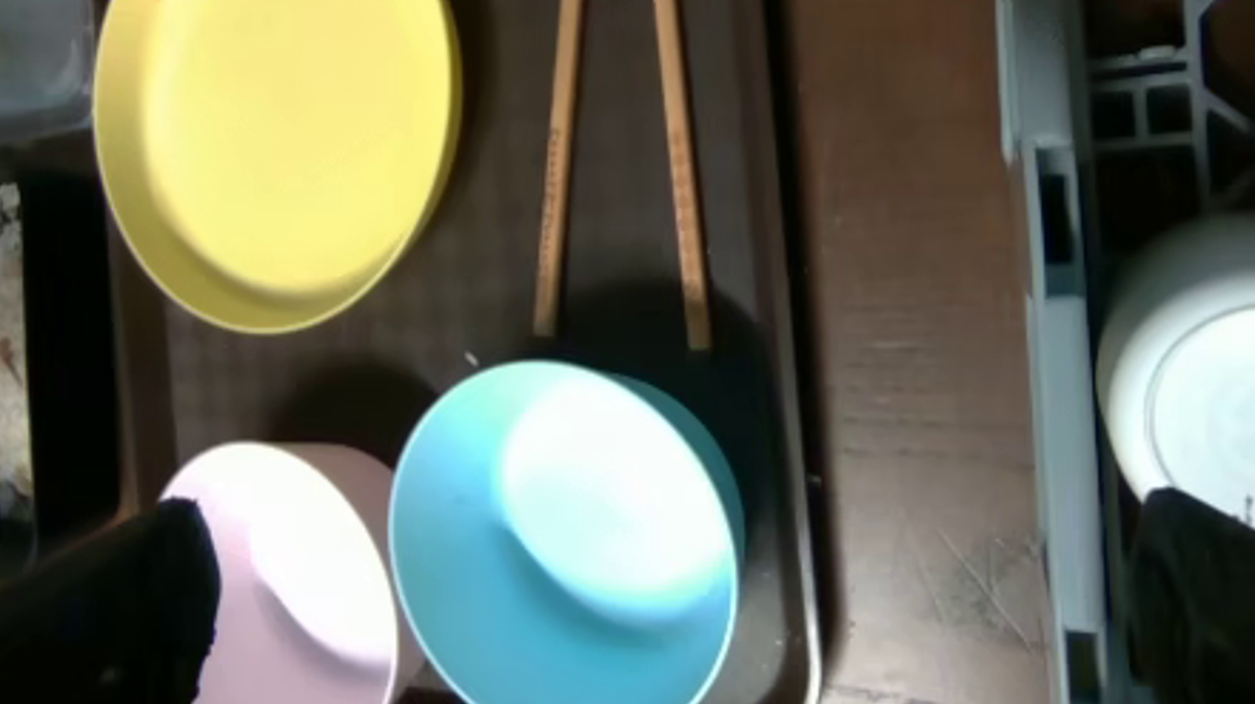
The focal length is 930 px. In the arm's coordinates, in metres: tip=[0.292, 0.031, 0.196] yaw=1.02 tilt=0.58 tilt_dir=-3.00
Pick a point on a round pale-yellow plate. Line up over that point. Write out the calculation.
Round pale-yellow plate: pixel (278, 52)
Going straight down, the gripper lands at: (913, 356)
Gap right in the picture ≈ -0.250 m
Gap up in the picture ≈ 0.112 m
Picture right, in the arm's axes = (cos(yaw), sin(yaw)) = (cos(1.02), sin(1.02)) = (0.523, 0.852)
Picture up, in the arm's axes = (-sin(yaw), cos(yaw)) = (-0.852, 0.523)
Move = gap right × picture right + gap up × picture up = -0.250 × (0.523, 0.852) + 0.112 × (-0.852, 0.523) = (-0.226, -0.154) m
New position = tip + move = (0.292, 0.031) + (-0.226, -0.154) = (0.066, -0.123) m
Length of the move = √((-0.226)² + (-0.154)²) = 0.273 m
Lined up before the move (within 0.02 m)? 0.273 ≥ 0.02, so no
